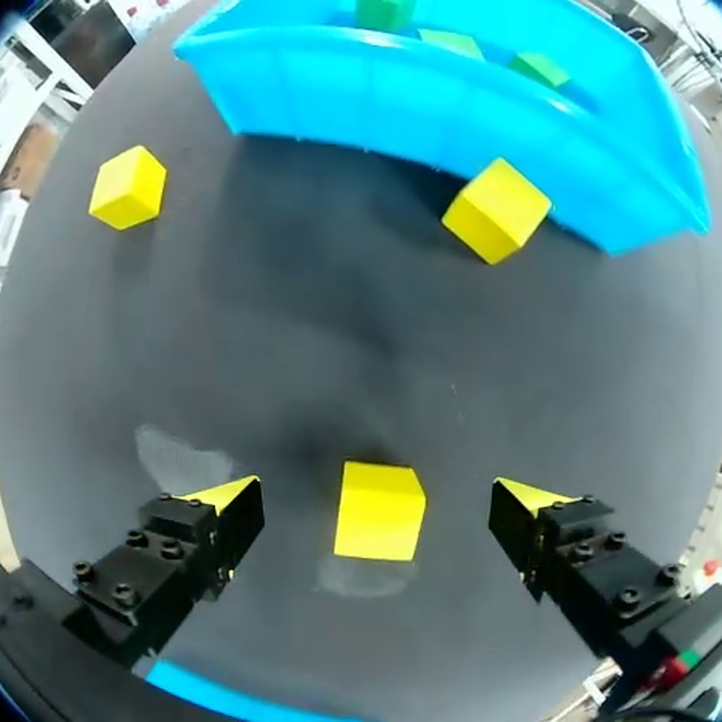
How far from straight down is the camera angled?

1 degree

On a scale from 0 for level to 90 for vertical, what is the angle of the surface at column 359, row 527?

2 degrees

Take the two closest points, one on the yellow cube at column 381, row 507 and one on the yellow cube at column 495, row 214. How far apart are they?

9.3 centimeters

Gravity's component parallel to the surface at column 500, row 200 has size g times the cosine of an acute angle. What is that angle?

88 degrees

